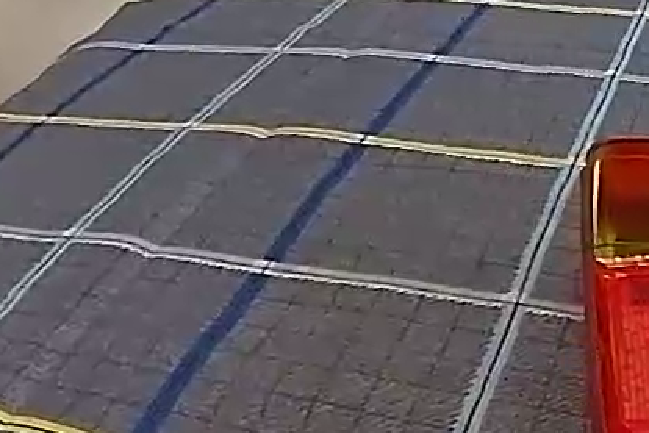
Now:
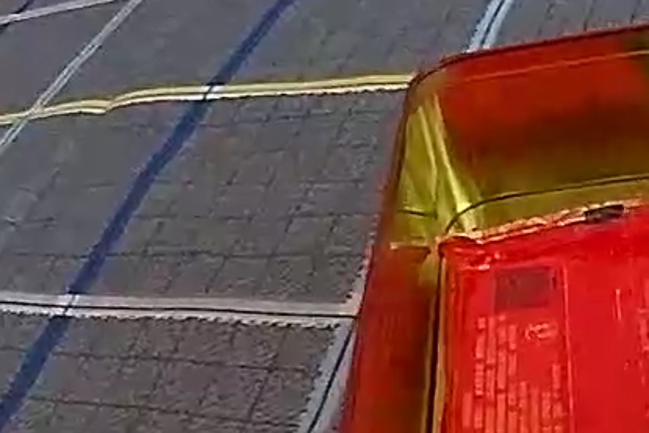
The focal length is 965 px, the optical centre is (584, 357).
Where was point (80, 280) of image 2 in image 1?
[272, 252]
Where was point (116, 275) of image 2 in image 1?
[306, 253]
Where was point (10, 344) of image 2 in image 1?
[212, 286]
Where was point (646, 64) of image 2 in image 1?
out of view
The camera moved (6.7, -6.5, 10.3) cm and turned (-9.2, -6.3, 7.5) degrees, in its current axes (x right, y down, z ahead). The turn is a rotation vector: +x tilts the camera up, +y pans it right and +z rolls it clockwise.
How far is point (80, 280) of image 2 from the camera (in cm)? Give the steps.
Same point in image 1: (272, 252)
Lens distortion: too large to triangulate
Depth by eye ≈ 27.8 cm
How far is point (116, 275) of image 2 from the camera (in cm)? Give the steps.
Same point in image 1: (306, 253)
Lens distortion: too large to triangulate
Depth by eye ≈ 27.6 cm
